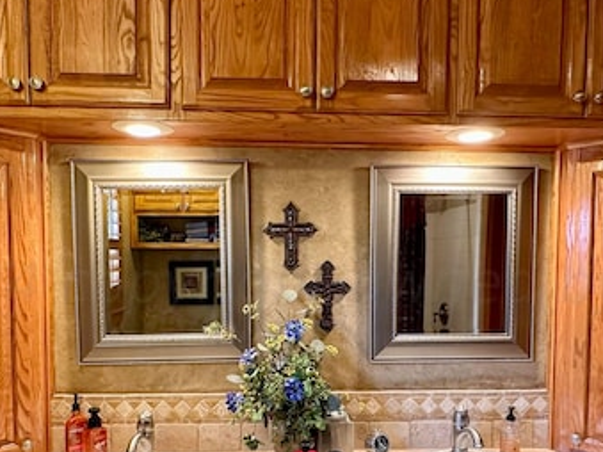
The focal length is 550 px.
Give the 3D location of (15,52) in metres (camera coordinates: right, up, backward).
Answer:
(-0.75, 0.45, -1.50)

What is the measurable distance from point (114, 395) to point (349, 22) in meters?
1.39

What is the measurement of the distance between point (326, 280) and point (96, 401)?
886 mm

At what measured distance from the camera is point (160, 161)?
1.88 meters

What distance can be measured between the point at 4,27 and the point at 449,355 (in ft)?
5.46

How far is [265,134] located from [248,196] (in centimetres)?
24

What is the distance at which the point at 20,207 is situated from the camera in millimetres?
1754

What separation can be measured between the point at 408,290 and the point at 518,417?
0.60m

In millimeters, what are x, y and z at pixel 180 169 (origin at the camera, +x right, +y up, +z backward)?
(-405, 181, -1879)

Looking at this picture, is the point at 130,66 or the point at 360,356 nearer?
the point at 130,66

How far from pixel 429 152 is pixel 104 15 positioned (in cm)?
109

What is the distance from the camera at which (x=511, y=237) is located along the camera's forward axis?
1941mm

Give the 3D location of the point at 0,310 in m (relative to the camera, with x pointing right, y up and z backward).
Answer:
(-0.92, -0.26, -1.67)

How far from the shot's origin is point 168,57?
5.03ft

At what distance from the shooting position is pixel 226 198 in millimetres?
1884

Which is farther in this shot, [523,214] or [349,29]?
[523,214]

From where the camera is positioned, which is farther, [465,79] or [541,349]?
[541,349]

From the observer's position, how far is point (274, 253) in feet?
6.25

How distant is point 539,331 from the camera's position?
193 centimetres

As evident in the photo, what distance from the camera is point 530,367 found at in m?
1.92

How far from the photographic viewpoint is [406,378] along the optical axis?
6.23 ft
